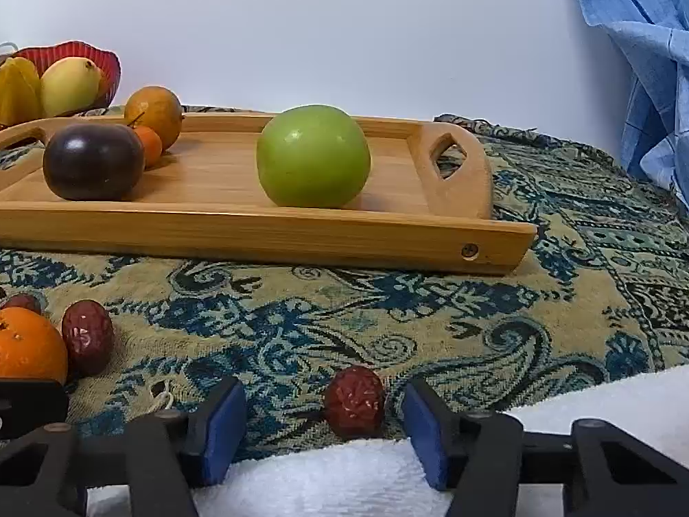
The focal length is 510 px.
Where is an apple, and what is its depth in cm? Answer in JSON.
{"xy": [313, 150], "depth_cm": 24.6}
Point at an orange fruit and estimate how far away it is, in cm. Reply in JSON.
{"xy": [12, 342], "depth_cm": 14.9}
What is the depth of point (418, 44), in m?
0.71
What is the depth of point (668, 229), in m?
0.33
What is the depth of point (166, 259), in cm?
25.0
